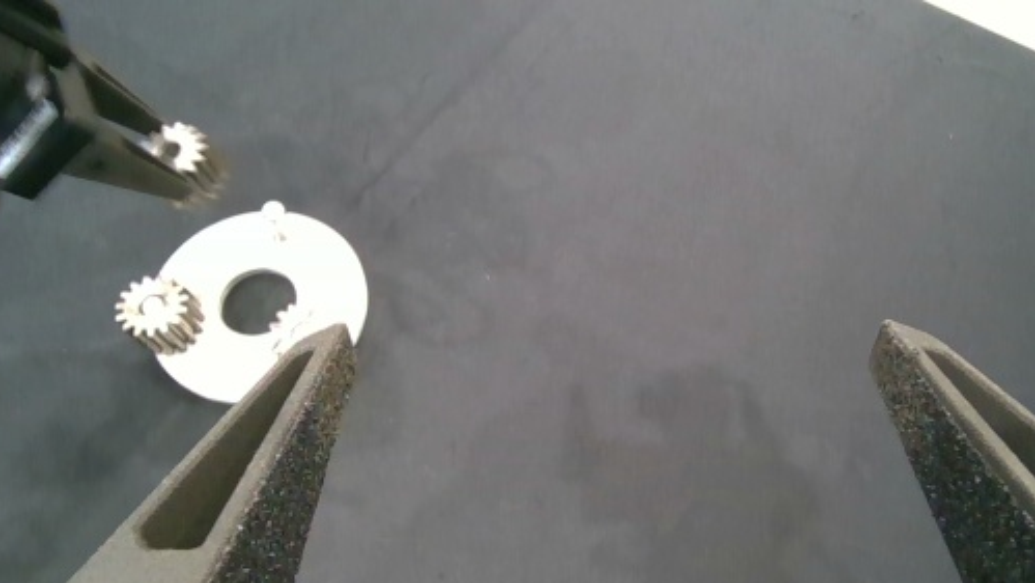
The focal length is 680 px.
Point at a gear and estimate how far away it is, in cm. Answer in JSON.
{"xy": [160, 318], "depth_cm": 41.0}
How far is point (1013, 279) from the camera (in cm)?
48.1
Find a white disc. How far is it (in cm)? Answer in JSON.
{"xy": [281, 241], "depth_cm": 44.8}
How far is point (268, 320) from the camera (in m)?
0.436
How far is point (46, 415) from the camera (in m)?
0.408
